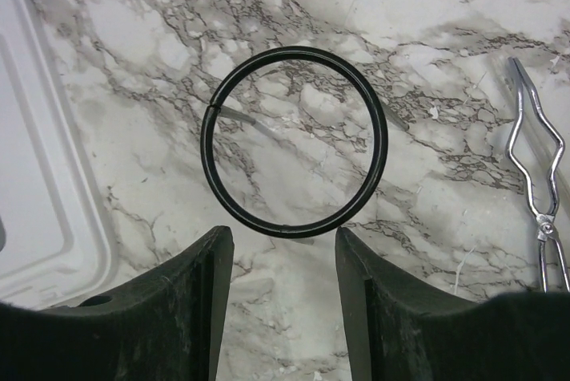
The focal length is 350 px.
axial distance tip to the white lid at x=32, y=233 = 8.7 centimeters.
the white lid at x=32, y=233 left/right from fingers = Left 22.8 centimeters.
